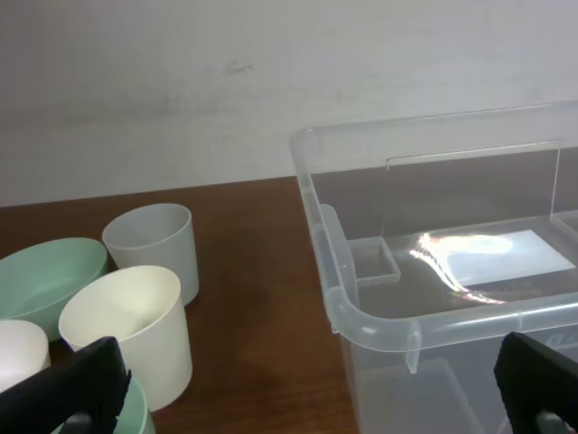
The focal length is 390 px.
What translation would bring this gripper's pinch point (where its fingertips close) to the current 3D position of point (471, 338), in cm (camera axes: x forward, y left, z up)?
(5.5, -6.7, -1.4)

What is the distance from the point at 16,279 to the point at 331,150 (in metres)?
0.345

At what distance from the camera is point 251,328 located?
346 millimetres

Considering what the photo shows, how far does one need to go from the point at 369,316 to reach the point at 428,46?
0.505 metres

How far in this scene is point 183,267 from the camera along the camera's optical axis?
361mm

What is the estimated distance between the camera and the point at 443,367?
0.582 ft

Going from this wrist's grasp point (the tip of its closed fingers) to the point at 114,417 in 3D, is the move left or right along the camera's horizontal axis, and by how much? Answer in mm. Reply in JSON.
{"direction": "left", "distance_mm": 46}

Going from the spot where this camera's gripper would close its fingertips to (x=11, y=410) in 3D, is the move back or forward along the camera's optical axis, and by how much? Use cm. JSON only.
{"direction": "back", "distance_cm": 3.0}

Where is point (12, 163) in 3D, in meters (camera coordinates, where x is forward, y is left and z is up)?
(0.600, 0.405, 0.079)

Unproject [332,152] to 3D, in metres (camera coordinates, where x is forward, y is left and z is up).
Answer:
(0.382, -0.044, 0.063)

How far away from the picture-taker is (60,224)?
56.3 cm

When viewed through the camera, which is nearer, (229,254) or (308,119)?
(229,254)

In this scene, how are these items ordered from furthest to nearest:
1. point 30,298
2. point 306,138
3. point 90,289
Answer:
point 30,298 → point 306,138 → point 90,289

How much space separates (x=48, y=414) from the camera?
72 mm

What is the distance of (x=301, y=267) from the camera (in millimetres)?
415

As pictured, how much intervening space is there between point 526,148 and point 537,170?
3.1 cm

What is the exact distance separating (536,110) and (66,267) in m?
0.521

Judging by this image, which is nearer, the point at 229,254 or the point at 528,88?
the point at 229,254

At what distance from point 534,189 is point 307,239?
0.262m

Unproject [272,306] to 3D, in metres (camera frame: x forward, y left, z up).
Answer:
(0.367, 0.015, -0.084)

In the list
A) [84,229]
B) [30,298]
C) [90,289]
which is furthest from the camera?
[84,229]

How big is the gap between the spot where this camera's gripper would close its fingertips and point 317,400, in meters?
0.206

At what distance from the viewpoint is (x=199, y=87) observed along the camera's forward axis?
1.821 ft

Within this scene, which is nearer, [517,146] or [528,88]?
[517,146]

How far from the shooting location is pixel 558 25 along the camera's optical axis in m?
0.531

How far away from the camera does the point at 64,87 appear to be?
55.1 cm

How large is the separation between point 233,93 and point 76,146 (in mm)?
244
